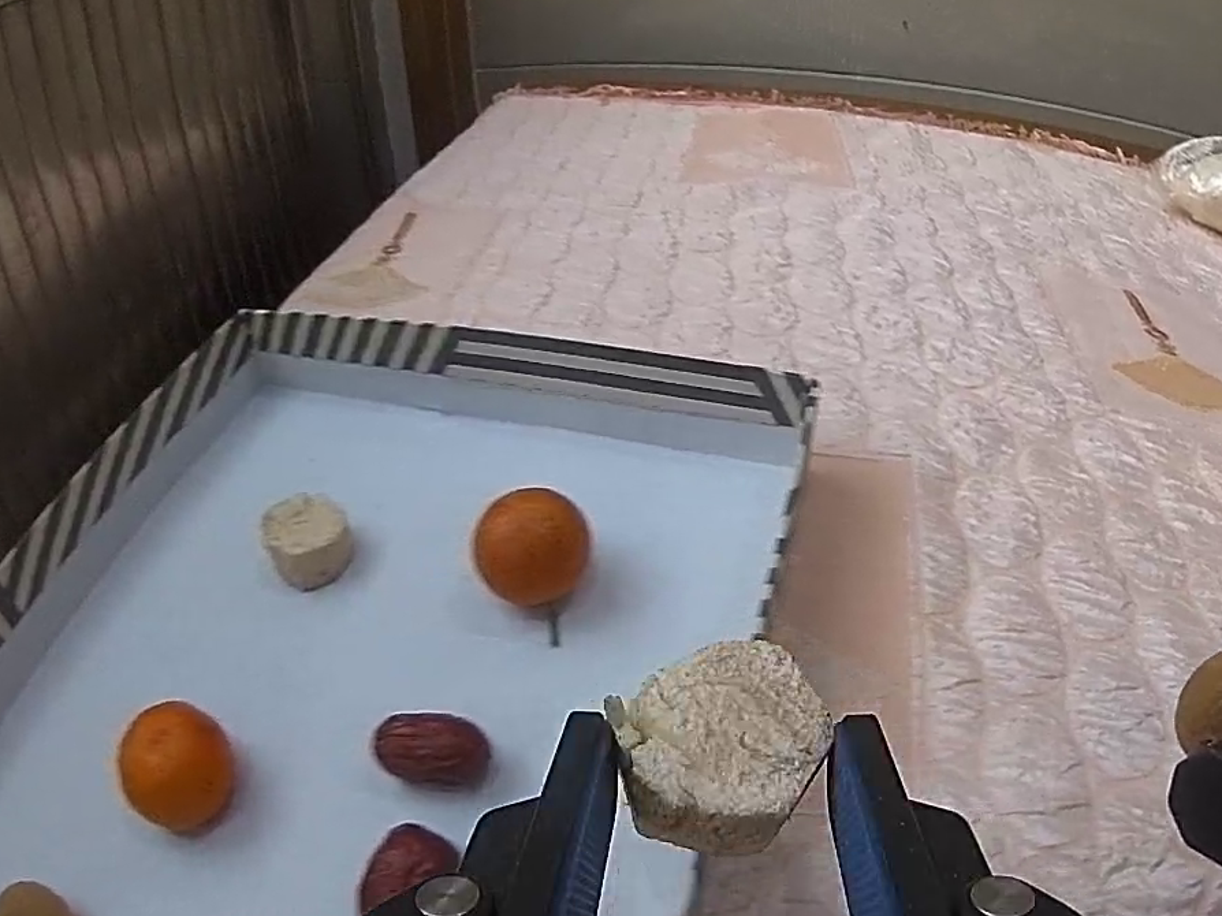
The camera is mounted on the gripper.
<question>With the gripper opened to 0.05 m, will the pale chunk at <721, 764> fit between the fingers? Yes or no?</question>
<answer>yes</answer>
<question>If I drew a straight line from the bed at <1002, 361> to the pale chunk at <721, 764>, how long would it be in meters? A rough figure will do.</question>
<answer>0.28 m</answer>
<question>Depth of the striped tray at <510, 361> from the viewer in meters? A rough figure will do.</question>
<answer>0.27 m</answer>
